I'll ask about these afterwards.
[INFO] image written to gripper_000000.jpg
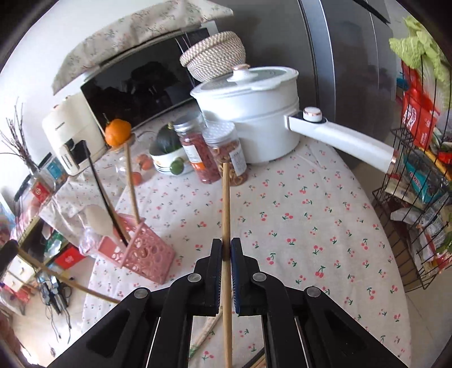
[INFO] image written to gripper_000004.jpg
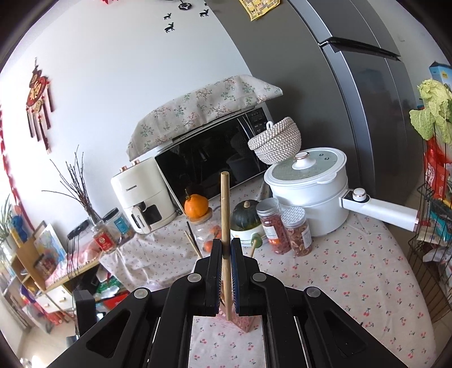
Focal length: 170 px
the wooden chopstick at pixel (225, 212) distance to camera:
0.128 m.
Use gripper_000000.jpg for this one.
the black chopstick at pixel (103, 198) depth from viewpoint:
0.215 m.
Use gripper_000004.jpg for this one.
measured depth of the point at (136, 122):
0.778 m.
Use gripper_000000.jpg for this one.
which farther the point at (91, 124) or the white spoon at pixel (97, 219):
The point at (91, 124).
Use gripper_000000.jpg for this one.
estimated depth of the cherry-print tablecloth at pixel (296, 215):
0.270 m.
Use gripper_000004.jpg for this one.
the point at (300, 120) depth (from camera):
0.677 m.
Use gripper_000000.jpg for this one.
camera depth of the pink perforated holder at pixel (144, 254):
0.215 m.
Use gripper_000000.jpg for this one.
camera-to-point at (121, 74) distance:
0.347 m.
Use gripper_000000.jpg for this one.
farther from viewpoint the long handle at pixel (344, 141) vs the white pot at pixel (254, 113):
The white pot.
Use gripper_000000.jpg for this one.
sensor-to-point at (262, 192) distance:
0.322 m.
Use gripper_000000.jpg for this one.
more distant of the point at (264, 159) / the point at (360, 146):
The point at (264, 159).
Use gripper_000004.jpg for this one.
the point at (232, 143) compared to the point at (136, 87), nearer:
The point at (232, 143).
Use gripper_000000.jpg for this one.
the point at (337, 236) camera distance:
0.222 m.
